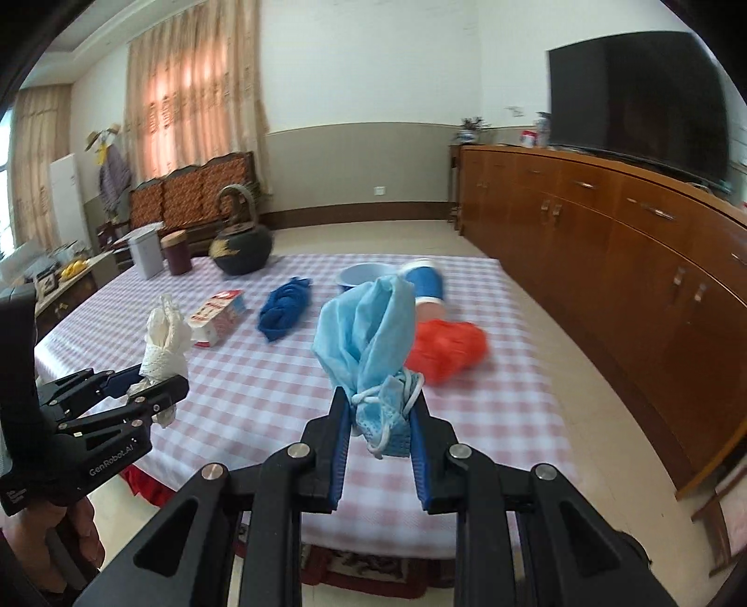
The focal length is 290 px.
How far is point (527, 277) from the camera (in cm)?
135.1
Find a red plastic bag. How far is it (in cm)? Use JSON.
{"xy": [444, 349], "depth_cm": 26.0}
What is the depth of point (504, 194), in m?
1.436
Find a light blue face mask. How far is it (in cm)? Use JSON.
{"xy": [364, 338], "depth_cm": 11.0}
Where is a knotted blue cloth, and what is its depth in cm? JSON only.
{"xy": [289, 300], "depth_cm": 37.6}
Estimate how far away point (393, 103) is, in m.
2.041
